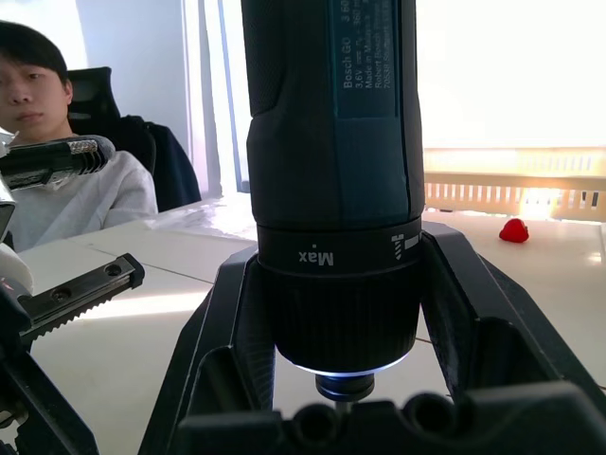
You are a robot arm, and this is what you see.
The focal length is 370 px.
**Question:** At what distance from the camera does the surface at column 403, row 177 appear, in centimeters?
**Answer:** ~7.1 centimeters

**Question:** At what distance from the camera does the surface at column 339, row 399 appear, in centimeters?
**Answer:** ~8.7 centimeters

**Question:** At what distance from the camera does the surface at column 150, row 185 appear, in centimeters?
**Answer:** ~92.9 centimeters

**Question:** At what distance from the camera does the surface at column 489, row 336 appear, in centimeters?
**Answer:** ~6.0 centimeters

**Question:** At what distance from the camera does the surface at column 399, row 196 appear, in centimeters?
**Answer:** ~7.0 centimeters

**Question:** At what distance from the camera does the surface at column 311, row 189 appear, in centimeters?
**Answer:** ~6.8 centimeters

